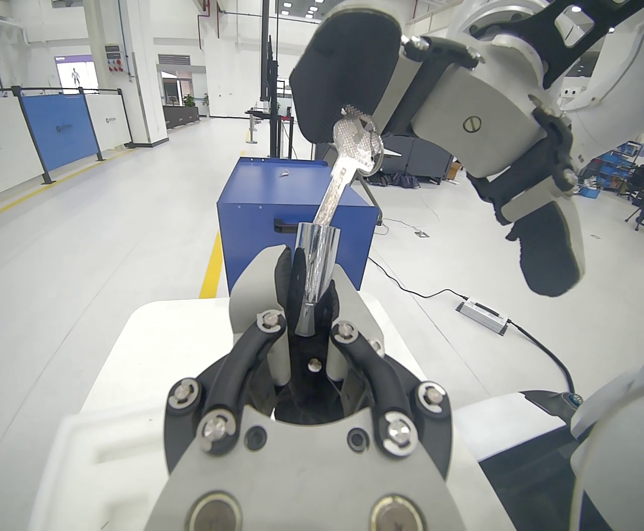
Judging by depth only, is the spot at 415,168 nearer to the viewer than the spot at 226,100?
yes

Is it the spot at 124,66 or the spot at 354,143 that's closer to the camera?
the spot at 354,143

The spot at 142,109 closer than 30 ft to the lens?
yes

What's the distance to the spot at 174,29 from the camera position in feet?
roughly 16.8 ft

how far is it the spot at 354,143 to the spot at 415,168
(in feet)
roughly 16.1 ft

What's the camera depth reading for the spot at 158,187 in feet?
roughly 9.9 ft

